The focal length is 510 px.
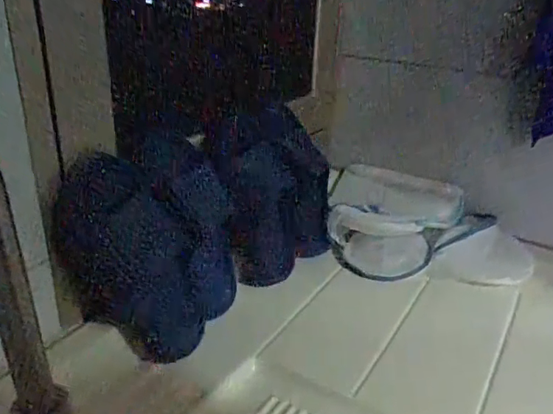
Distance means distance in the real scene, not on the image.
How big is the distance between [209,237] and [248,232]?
0.071 metres

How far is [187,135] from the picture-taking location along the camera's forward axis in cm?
66.8

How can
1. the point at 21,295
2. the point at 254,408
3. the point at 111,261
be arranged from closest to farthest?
the point at 21,295 → the point at 254,408 → the point at 111,261

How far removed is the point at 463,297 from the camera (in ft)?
2.559

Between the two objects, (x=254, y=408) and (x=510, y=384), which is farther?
(x=510, y=384)

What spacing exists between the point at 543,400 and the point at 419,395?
17.7cm

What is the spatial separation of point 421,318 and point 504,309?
128 millimetres

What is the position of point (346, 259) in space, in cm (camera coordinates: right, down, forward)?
(11.5, 8.6, 83.2)

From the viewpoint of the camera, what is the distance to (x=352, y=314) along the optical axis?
0.787 metres

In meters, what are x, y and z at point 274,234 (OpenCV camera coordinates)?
(-0.003, 0.044, 0.808)

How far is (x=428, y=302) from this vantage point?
2.547 feet

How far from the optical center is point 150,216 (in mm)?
679

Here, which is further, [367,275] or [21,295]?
[367,275]

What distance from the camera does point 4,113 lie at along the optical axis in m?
0.467

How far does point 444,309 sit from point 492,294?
3.06 inches

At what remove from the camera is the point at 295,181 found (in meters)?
0.795

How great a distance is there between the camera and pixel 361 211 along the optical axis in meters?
0.850

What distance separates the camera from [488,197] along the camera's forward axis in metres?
0.892

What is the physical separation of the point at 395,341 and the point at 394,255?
136mm

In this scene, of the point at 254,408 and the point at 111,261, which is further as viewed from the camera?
the point at 111,261

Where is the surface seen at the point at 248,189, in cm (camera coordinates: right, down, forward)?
(-4.2, -2.6, 77.5)

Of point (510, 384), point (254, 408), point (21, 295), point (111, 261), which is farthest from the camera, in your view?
point (510, 384)

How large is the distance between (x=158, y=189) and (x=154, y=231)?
57 mm
